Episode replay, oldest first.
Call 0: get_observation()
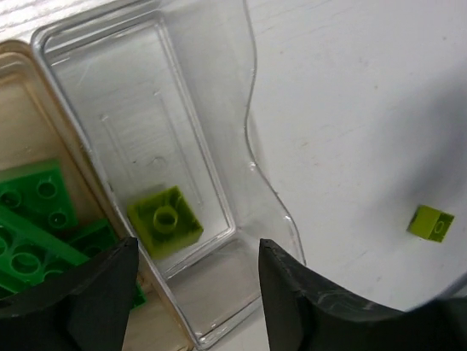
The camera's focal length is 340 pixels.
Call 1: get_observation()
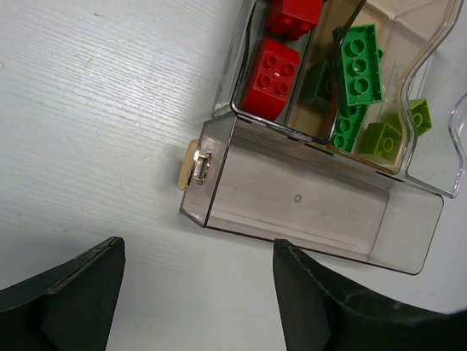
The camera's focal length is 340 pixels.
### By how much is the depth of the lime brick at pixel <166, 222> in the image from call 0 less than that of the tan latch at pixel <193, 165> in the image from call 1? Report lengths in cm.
4.1 centimetres

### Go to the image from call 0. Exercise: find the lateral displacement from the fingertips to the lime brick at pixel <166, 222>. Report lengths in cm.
2.0 centimetres to the left

